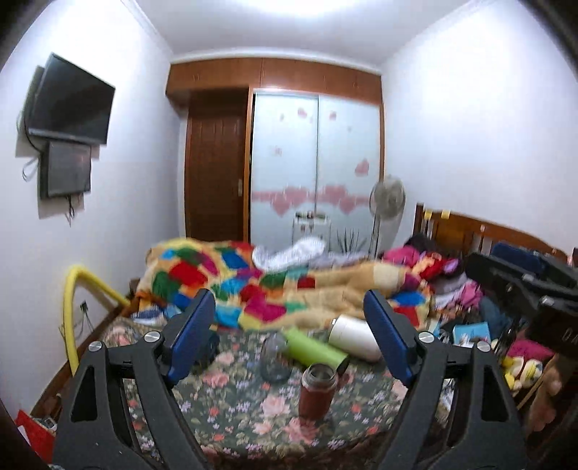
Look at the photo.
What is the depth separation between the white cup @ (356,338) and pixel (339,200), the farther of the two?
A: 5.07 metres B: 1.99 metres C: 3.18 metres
B: 1.99 metres
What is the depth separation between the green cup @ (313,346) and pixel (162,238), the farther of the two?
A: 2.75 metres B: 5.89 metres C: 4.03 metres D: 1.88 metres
D: 1.88 metres
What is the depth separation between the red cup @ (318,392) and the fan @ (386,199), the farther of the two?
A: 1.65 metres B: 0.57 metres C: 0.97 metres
A: 1.65 metres
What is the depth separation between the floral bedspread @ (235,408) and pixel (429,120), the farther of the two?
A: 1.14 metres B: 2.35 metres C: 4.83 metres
A: 1.14 metres
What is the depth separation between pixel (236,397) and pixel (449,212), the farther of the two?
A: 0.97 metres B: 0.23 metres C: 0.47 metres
A: 0.97 metres
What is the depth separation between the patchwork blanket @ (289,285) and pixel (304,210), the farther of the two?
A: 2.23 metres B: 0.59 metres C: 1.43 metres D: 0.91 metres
C: 1.43 metres
